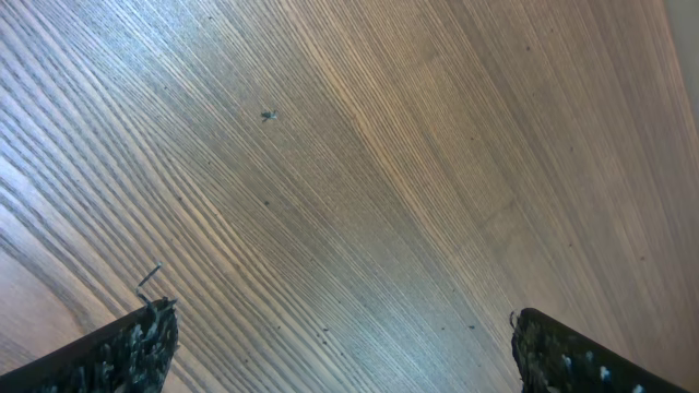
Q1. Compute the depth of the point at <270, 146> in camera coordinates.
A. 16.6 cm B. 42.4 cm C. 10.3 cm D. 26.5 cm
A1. D. 26.5 cm

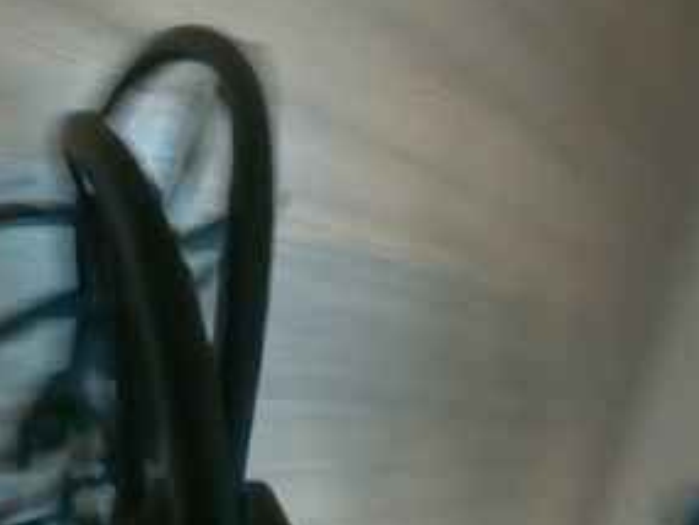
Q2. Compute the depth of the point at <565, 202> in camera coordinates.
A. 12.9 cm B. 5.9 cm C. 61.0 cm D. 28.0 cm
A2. C. 61.0 cm

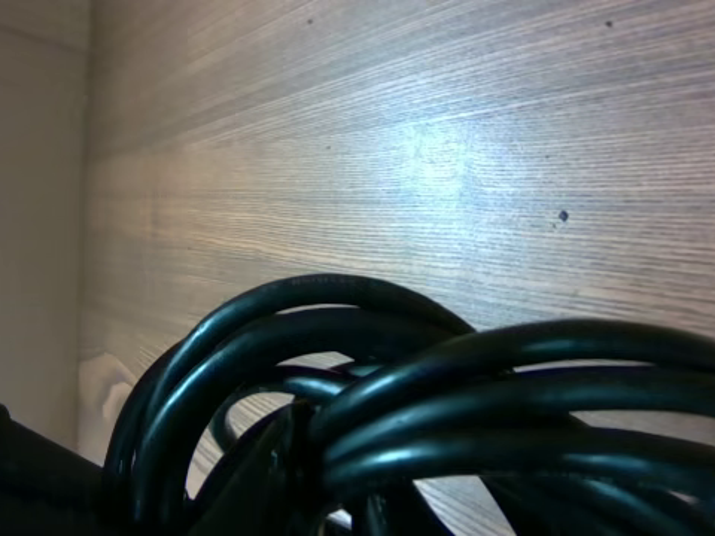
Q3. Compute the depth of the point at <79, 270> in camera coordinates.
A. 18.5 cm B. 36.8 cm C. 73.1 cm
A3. C. 73.1 cm

